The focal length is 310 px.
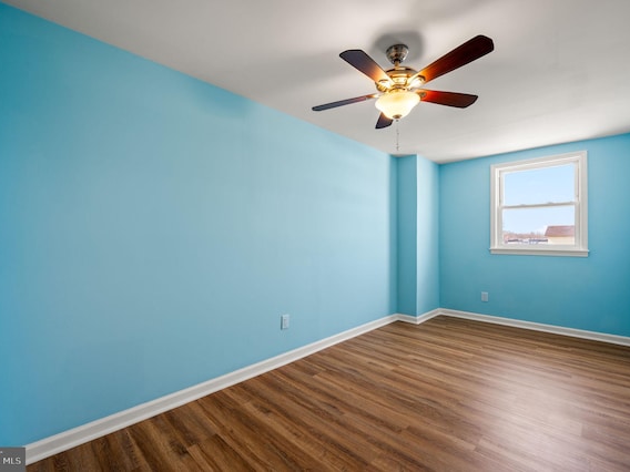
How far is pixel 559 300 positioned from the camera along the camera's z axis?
4002 millimetres

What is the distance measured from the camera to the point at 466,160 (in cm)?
471

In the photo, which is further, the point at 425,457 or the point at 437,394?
the point at 437,394

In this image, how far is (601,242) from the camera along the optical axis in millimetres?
3737

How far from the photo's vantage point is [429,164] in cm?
473

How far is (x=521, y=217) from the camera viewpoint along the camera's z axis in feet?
14.2

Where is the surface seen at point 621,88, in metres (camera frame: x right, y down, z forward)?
(2.37, -1.15, 2.49)

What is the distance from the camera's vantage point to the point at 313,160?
326cm

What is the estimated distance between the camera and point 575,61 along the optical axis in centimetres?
212

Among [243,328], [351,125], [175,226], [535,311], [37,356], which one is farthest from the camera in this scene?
[535,311]

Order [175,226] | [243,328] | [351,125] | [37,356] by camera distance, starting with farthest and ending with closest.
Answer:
[351,125] → [243,328] → [175,226] → [37,356]

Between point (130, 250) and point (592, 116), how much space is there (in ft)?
13.8

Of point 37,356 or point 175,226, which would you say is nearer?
point 37,356

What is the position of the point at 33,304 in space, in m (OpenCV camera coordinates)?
(-1.52, 0.37, 1.61)

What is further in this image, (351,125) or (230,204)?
(351,125)

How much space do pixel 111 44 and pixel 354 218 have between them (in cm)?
279

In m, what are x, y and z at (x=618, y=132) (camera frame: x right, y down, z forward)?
(3.31, -1.14, 3.52)

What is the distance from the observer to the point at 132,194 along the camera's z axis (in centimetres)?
198

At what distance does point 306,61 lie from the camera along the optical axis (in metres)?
2.08

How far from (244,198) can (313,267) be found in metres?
1.08

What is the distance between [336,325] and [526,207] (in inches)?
120

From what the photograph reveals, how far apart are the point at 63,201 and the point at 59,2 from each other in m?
1.03

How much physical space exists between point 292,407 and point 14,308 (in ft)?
5.76
